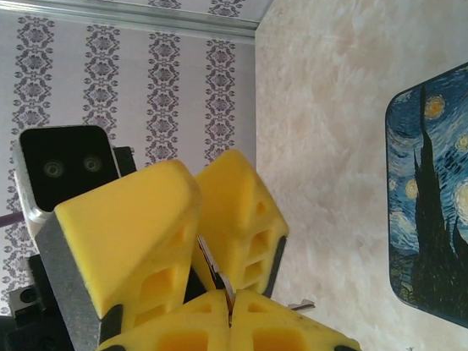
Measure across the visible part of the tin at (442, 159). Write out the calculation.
Physical span ≈ 12.8 cm
Edge pixels: (442, 74), (442, 318)
Span in the image = 318 − 74 = 244 px
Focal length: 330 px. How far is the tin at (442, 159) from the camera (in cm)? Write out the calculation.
Distance from the camera = focal length × physical span ÷ span in the image = 330 × 12.8 ÷ 244 = 17.3 cm
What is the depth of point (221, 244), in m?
0.117
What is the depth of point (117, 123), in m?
0.726
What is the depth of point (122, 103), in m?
0.732
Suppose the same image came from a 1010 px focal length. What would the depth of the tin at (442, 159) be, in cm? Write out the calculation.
Distance from the camera = focal length × physical span ÷ span in the image = 1010 × 12.8 ÷ 244 = 53.0 cm
